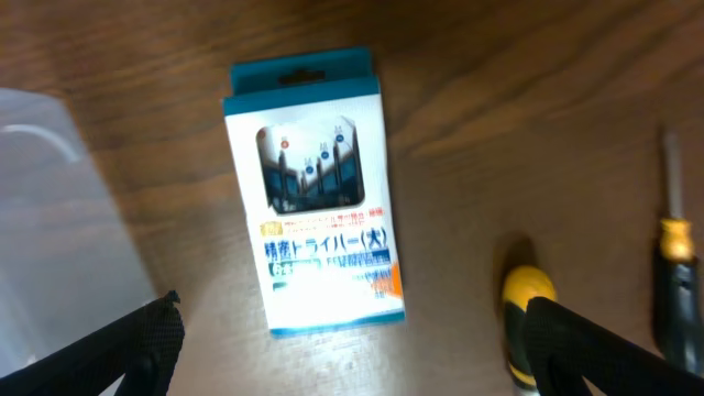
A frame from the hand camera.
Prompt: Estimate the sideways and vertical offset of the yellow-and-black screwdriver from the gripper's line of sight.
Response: right by 19.4 centimeters, then down by 8.7 centimeters

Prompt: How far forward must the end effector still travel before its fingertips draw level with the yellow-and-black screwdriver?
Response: 8.7 centimeters

